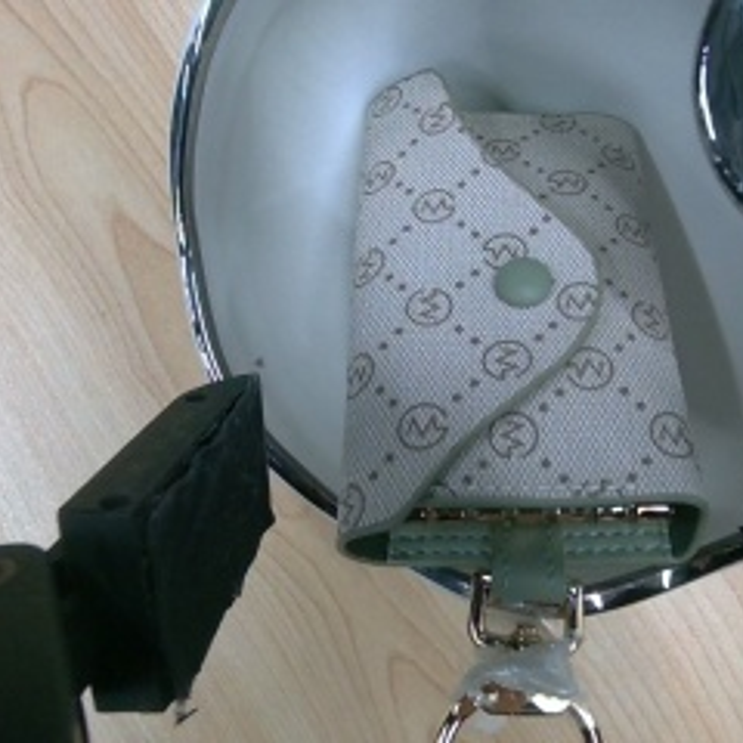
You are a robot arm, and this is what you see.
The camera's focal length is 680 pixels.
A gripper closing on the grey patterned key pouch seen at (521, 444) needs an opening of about 5.8 cm.
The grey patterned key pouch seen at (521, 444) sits 11.4 cm from the camera.
